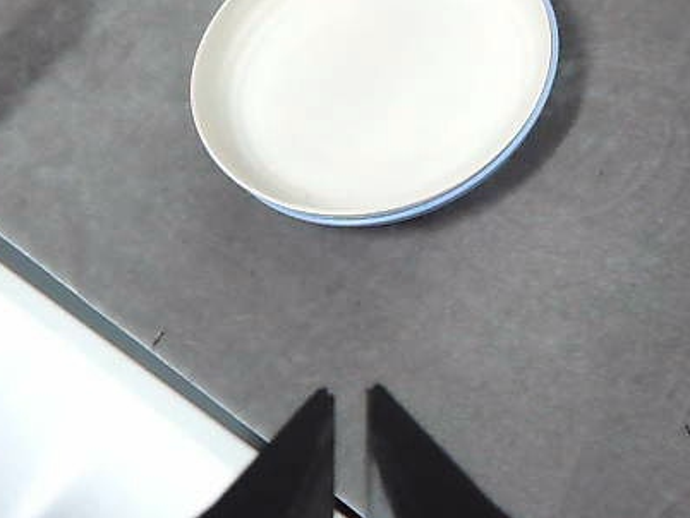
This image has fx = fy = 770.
- Identify the one closer to the camera: the surface at (268, 292) or the surface at (102, 31).
= surface at (268, 292)
- I'm checking: the surface at (227, 357) further than 36 inches from the camera?
= nope
- Guess how far the surface at (651, 414) is from the lens. I need it in inches.
= 13.1
- What's the camera's distance to the surface at (586, 23) in inches?
= 16.8
- What's the distance to the surface at (488, 191) from the camera position in inches?
= 15.8
- What depth would a depth sensor at the camera report for the surface at (474, 98) in inches?
= 16.4
- Between the surface at (227, 357) and the surface at (488, 191), what's the distance in inches?
= 6.4
